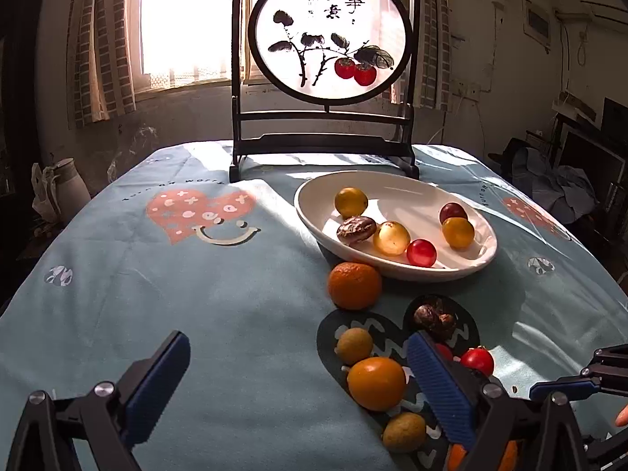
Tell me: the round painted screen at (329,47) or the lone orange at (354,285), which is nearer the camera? lone orange
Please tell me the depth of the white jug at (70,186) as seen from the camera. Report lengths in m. 0.661
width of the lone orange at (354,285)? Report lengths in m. 0.046
